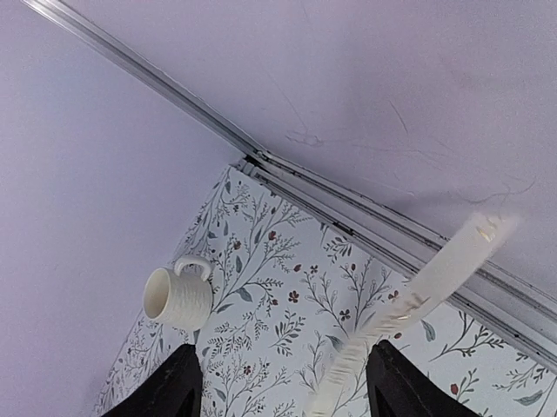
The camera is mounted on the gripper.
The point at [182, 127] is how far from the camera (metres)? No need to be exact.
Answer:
About 0.52 m from the camera.
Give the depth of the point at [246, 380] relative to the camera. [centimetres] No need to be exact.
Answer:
About 36 cm.
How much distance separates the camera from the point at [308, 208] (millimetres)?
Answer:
The point at [308, 208] sits about 427 mm away.
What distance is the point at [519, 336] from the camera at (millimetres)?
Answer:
The point at [519, 336] sits about 194 mm away.
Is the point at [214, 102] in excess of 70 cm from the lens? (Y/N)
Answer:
N
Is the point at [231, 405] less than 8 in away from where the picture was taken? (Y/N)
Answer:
N
